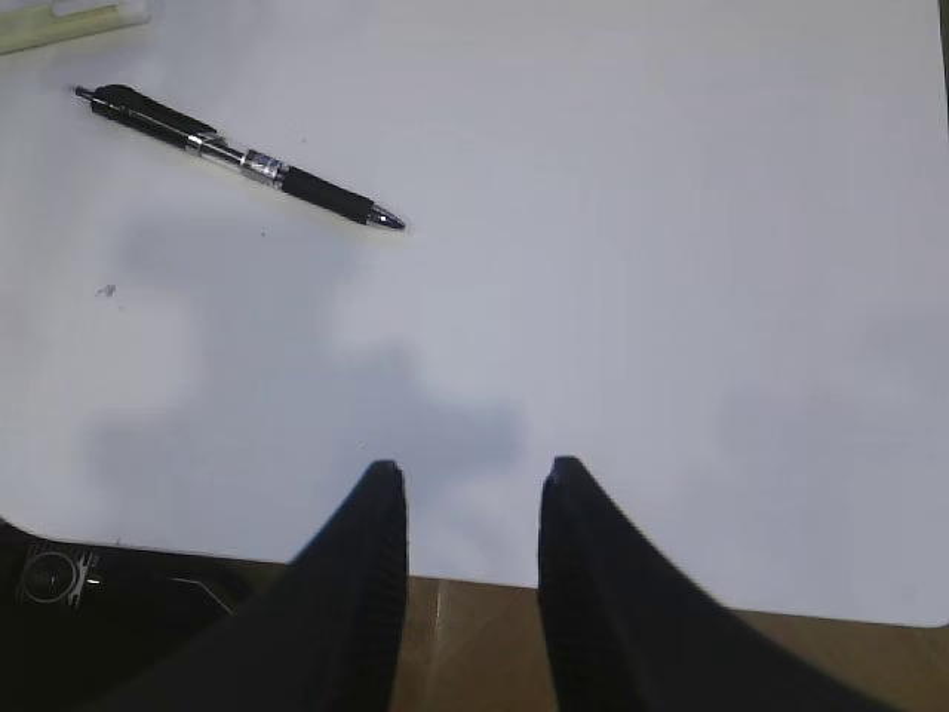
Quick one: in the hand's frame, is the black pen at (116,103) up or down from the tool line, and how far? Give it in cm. Up: 3.2 cm
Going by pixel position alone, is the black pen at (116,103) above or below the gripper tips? Above
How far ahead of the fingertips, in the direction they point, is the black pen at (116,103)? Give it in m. Around 0.219 m
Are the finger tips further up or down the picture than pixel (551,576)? Up
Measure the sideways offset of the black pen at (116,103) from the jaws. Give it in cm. Left: 14.2 cm
